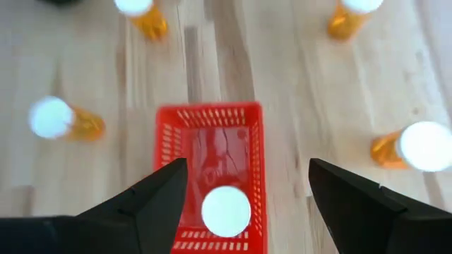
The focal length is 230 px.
If the photo were flipped upside down, which of the bottle at (140, 10) or the round white cap at (424, 143) would end up nearer the top edge?

the round white cap

If someone pokes the left side of the bottle at (140, 10) from the camera's perspective, does it slide farther or closer with respect to the round white cap at (424, 143)?

closer

A graduated filter darkens the photo progressively toward its top edge. Which of the bottle at (140, 10) or the round white cap at (424, 143) gets darkened more?

the bottle

If the image were flipped horizontally, which would be further left, the bottle at (140, 10) or the round white cap at (424, 143)?

the round white cap

